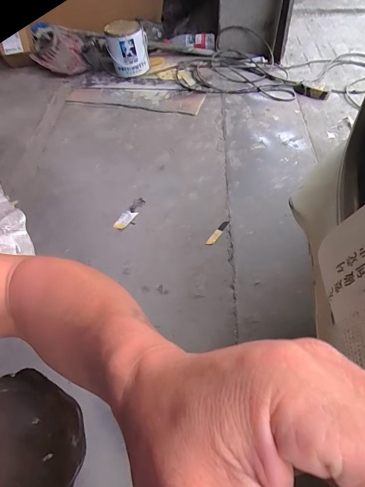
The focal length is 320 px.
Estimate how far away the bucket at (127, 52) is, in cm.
120.6
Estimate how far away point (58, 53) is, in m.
1.212
